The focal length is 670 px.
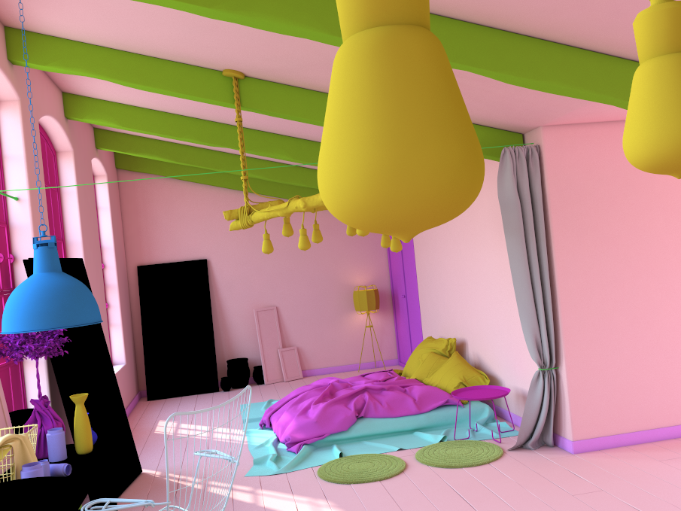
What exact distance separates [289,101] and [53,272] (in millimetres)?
2933

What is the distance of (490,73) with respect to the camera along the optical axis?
4136 millimetres

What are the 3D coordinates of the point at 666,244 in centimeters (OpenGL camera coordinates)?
(299, 10, -615)

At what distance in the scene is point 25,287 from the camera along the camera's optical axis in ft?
11.6

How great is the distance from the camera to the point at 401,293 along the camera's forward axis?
11293 mm

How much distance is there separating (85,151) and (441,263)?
192 inches

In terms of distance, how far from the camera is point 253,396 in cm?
1021

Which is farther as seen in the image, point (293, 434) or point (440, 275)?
point (440, 275)

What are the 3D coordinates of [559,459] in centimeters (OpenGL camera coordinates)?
(191, -178, -582)

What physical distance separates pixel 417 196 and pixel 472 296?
25.7ft

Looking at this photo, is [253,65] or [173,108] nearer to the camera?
[253,65]

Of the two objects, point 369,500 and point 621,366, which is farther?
point 621,366

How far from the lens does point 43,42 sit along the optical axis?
558cm

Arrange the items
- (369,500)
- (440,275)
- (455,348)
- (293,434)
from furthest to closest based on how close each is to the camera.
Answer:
(440,275), (455,348), (293,434), (369,500)

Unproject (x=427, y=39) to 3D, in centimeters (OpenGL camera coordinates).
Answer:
(5, 12, -39)

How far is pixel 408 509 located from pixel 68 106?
5.65m

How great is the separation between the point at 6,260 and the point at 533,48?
450 centimetres

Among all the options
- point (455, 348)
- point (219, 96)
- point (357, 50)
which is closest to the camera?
point (357, 50)

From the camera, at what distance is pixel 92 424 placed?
5844mm

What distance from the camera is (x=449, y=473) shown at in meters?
5.72

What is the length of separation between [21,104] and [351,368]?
737cm

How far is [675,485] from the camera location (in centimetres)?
496

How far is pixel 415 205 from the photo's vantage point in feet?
1.21
